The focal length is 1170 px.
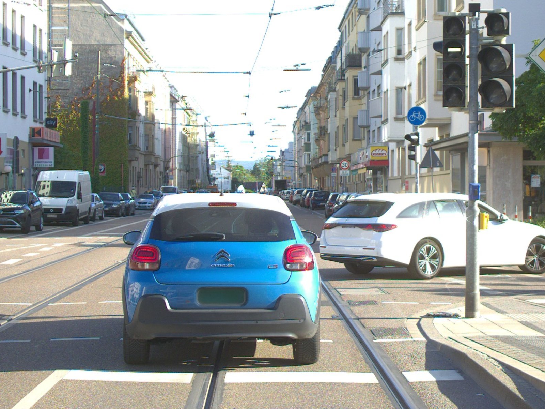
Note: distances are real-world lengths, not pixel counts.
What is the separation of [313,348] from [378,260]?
968 cm

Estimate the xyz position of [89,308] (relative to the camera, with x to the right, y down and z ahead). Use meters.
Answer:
(-2.37, 1.34, 15.12)

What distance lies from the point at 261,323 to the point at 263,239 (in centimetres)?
69

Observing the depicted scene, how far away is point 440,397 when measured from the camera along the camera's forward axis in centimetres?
872

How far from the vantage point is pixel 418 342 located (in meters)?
11.7

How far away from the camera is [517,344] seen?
11.3 meters

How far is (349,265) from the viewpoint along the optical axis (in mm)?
21007

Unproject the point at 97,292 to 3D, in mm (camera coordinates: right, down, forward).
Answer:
(-2602, 1299, 17344)

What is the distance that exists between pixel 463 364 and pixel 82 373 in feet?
10.6

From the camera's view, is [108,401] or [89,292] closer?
[108,401]

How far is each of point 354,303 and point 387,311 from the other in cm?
120

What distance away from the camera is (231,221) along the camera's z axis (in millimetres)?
9605

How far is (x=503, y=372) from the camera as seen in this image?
8946mm

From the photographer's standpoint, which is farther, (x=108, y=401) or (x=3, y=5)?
(x=3, y=5)

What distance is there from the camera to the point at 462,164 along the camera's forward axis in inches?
1850

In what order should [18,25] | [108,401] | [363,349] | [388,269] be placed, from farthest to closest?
1. [18,25]
2. [388,269]
3. [363,349]
4. [108,401]

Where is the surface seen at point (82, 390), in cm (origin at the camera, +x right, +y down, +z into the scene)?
(-145, 140, 889)

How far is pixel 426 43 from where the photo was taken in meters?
58.4

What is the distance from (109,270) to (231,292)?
44.2 ft

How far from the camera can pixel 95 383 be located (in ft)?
30.1

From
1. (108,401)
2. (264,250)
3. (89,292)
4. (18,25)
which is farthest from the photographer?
(18,25)

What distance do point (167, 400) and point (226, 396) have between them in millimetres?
511

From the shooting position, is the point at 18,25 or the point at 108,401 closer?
the point at 108,401
